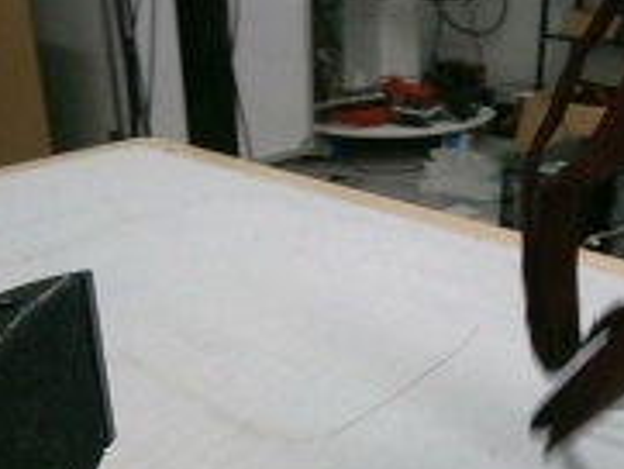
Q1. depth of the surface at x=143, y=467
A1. I'd estimate 29.0 cm.

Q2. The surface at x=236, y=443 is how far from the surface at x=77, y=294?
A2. They're about 22.5 cm apart.

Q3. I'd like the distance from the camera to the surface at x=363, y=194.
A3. Depth: 58.2 cm.

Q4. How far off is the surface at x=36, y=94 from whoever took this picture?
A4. 203.0 cm or so.

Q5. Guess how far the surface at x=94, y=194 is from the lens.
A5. Around 60.6 cm.

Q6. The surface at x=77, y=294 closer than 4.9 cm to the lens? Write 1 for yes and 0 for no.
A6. 0

